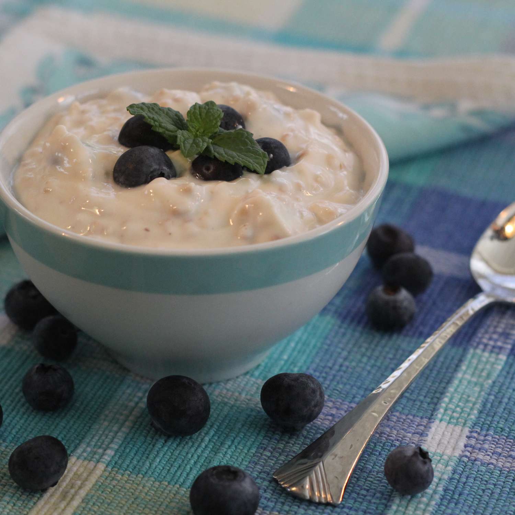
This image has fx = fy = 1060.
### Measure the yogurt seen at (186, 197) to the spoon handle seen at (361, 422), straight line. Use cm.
7.9 centimeters

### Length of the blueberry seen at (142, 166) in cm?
1.7 centimeters

